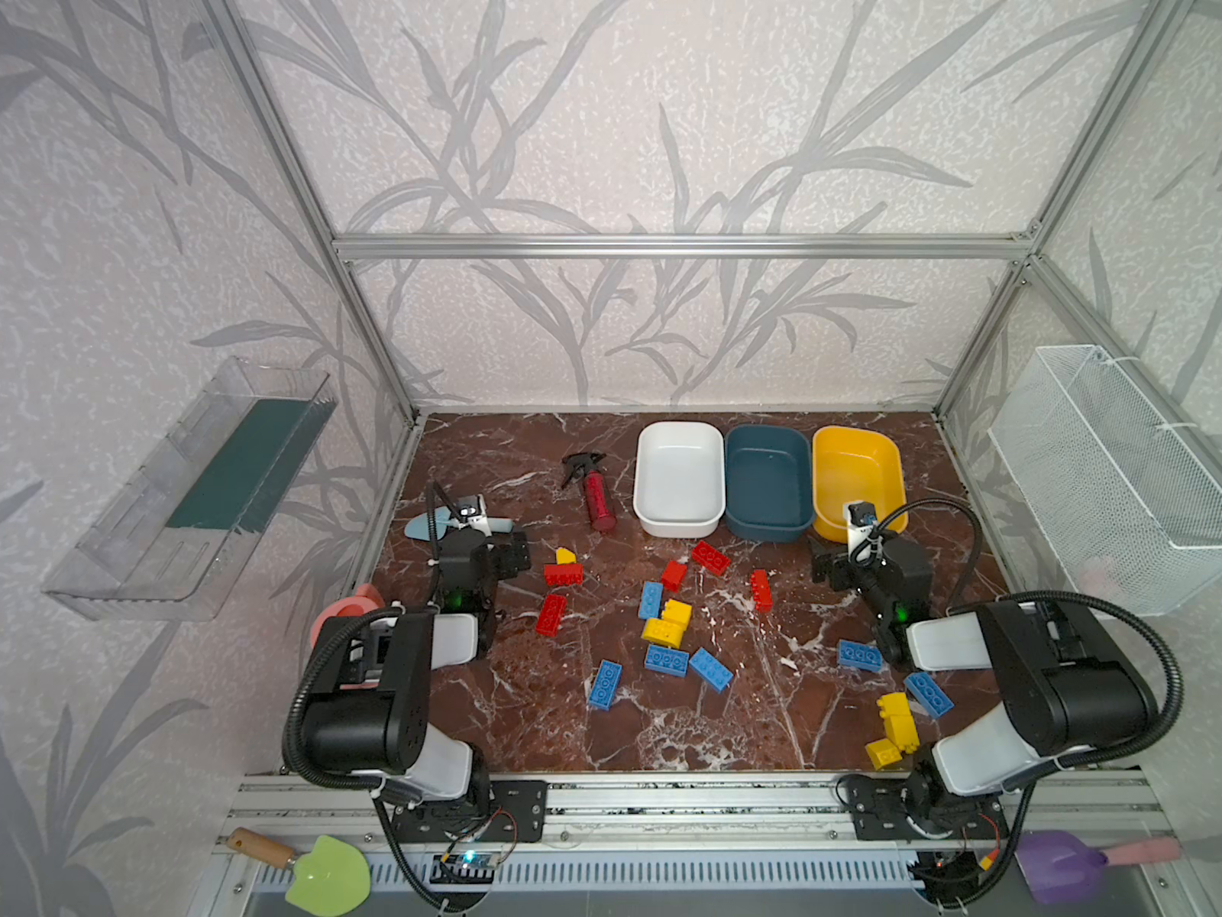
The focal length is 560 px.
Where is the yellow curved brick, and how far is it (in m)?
(668, 633), 0.895 m
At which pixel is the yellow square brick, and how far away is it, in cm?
(674, 610), 90.7 cm
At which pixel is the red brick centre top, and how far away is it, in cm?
(703, 554), 98.4 cm
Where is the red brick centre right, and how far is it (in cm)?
(761, 584), 93.7 cm
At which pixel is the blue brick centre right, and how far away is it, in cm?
(717, 675), 85.6 cm
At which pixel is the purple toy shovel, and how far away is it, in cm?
(1057, 866), 70.3 cm
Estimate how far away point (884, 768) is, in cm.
78.2
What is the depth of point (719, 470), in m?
1.051
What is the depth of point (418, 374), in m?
1.193
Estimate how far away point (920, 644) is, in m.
0.676
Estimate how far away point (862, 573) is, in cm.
82.7
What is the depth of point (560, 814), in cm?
75.9
